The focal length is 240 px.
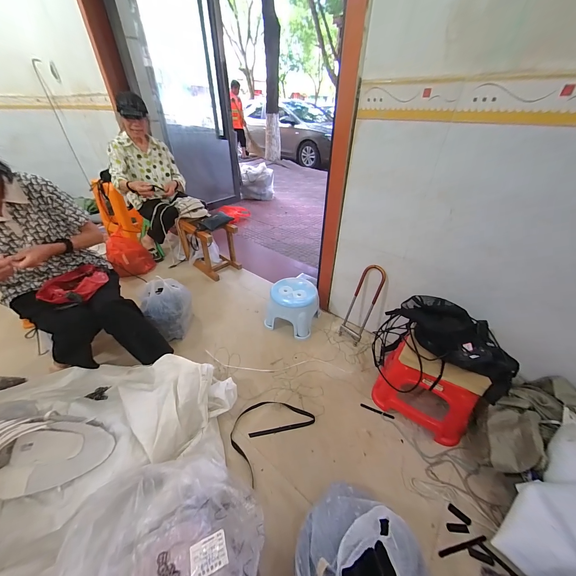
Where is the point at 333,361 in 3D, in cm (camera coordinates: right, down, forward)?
(21.4, 34.5, 113.2)

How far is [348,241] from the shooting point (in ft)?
3.669

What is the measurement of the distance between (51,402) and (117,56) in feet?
7.497

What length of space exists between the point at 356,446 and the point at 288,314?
591mm

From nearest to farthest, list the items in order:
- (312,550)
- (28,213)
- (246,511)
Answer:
1. (312,550)
2. (246,511)
3. (28,213)

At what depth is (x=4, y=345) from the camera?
4.319ft

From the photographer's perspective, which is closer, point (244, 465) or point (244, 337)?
point (244, 465)

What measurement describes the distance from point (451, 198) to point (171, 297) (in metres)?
1.188

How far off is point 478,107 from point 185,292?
1.256 m

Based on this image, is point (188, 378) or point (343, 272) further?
point (343, 272)

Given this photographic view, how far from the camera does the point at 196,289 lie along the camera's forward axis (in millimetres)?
1560

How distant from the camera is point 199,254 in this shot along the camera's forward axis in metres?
1.749

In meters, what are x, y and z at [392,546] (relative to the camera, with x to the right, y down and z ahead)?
(0.201, 0.498, 0.467)

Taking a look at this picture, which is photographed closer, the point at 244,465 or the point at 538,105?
the point at 538,105

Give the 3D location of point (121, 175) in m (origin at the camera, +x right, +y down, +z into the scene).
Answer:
(-1.083, -0.728, 1.574)

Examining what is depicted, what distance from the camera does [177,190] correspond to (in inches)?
74.86

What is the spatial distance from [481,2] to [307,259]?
4.961 feet

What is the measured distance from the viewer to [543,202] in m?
0.742

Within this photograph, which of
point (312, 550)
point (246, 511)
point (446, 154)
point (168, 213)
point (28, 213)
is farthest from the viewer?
point (168, 213)

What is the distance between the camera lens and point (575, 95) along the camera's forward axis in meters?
0.539

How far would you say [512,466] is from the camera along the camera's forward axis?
0.704 metres

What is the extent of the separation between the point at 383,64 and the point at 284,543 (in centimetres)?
141.9

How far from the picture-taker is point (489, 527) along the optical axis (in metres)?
0.715
